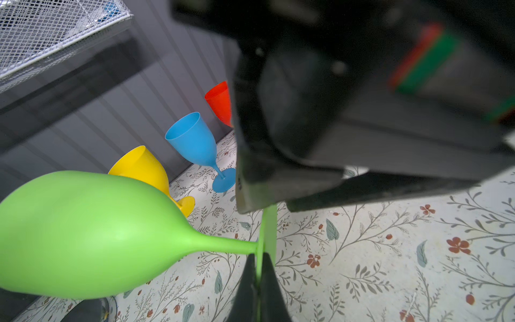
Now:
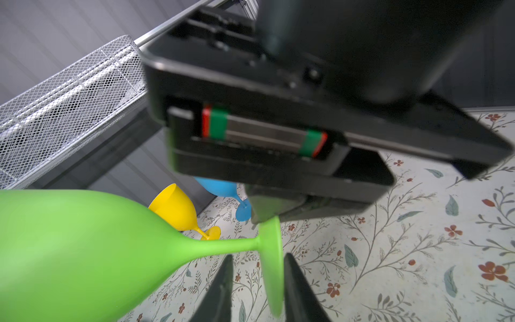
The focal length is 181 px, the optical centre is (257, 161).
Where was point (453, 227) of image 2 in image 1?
[427, 206]
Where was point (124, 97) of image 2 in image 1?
[75, 27]
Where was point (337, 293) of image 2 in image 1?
[317, 264]
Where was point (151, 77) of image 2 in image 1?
moved
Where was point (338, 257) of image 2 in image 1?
[319, 230]
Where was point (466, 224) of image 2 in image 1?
[439, 204]
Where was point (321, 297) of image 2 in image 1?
[301, 268]
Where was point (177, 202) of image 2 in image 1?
[146, 167]
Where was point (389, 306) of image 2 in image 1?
[366, 275]
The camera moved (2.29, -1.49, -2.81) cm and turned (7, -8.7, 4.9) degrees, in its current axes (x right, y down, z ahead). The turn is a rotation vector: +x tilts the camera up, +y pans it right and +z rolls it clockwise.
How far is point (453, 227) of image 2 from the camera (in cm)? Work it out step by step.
In image 1: (427, 206)
Lens distortion: small
Corrected for the turn = (427, 206) rotated by (-7, 8.7, -4.9) degrees = (502, 222)
Parallax in x = 502 − 453 = 49 px
Pixels from centre = 502 − 257 = 245 px
Depth = (focal length × move right − pixels from centre × move ahead) ÷ parallax = (181 × 2.29 − 245 × (-2.81)) ÷ 49 = (414.49 − (-688.45)) ÷ 49 = 1102.94 ÷ 49 = 22.5 cm
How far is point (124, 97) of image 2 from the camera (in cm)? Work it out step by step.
In image 1: (75, 27)
Lens distortion: small, but non-square pixels can throw off triangulation
Estimated depth ≈ 43.9 cm
